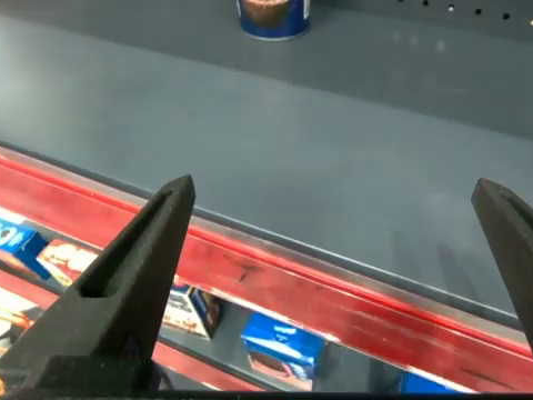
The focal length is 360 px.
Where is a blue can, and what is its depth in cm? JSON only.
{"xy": [273, 18], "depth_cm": 29.0}
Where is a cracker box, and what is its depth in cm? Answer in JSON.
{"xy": [283, 349], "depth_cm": 43.7}
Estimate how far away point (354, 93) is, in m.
0.26
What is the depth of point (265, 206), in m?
0.20
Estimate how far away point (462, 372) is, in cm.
16.7
